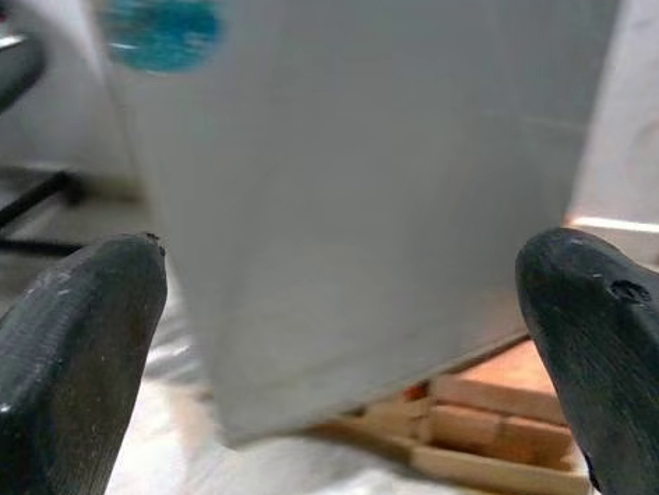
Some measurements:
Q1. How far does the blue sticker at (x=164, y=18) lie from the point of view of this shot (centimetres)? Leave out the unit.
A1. 31.3

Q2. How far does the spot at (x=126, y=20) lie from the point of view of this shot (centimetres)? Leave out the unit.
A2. 30.4

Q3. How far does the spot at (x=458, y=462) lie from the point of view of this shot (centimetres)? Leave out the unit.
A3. 78.8

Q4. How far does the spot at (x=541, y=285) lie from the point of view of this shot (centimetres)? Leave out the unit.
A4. 9.3

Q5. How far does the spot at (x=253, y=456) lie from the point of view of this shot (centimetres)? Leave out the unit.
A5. 86.5

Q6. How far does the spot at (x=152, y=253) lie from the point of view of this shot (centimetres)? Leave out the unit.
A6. 9.6

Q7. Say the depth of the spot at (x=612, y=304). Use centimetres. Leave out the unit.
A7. 7.4

